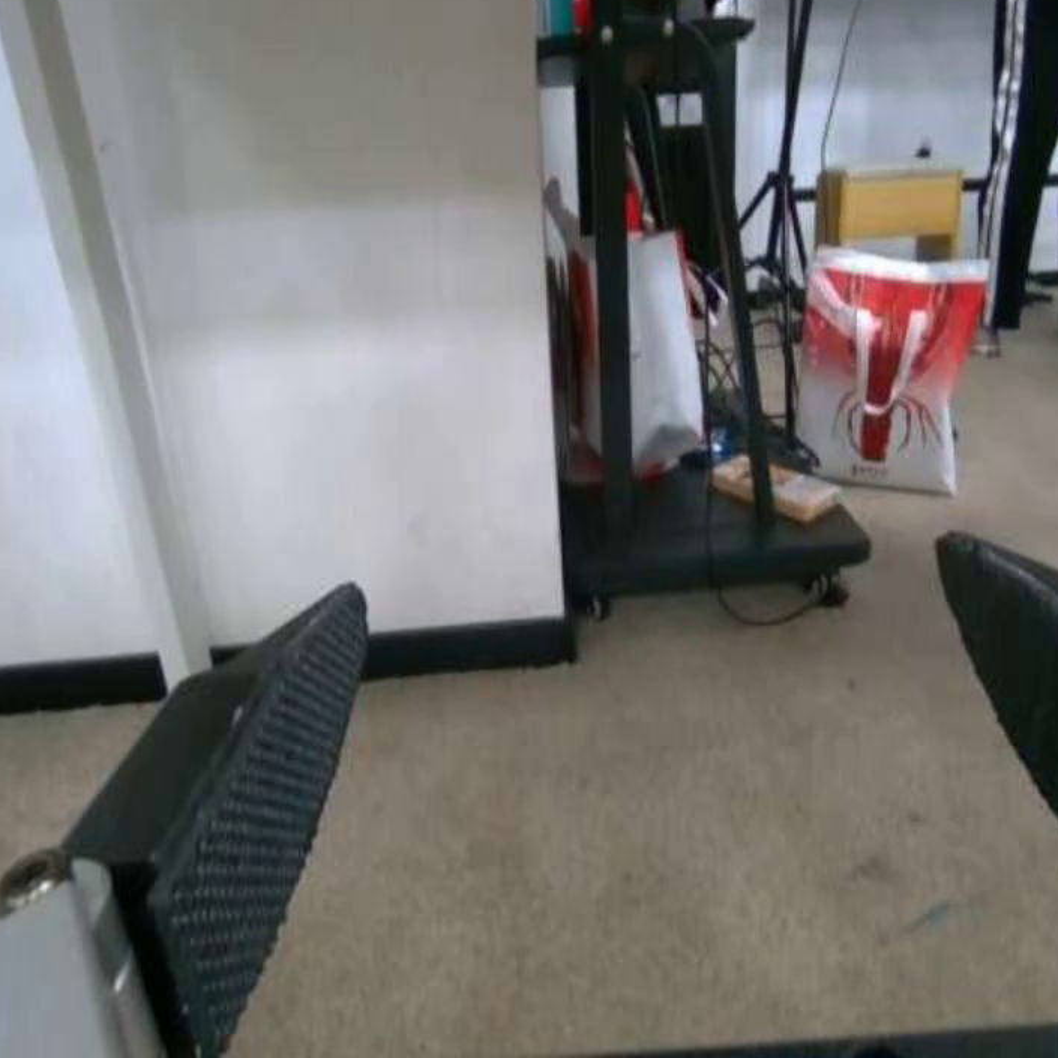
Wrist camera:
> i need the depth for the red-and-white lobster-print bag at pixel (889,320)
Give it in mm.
Around 1278 millimeters.
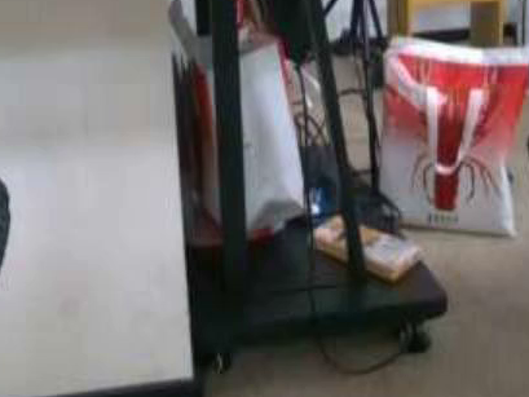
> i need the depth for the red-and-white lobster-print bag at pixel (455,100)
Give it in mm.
Around 1339 millimeters.
